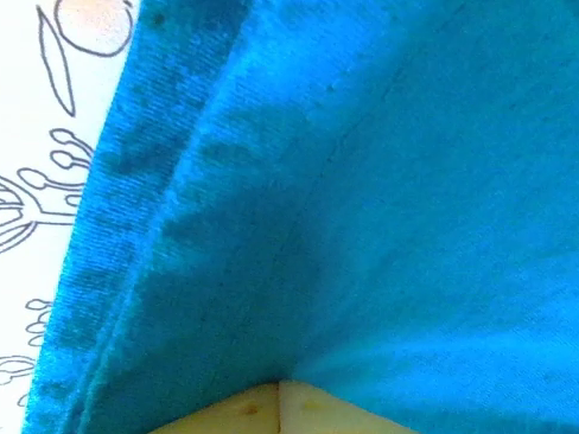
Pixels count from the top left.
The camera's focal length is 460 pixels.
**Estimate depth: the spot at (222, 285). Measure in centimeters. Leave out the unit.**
7.5

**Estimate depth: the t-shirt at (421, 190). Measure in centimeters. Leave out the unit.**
8.1

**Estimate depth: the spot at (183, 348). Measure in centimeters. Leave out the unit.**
7.6

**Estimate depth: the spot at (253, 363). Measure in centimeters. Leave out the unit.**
8.3

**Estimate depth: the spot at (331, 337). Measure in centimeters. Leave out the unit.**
8.6

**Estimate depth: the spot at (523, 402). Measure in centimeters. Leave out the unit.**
10.9

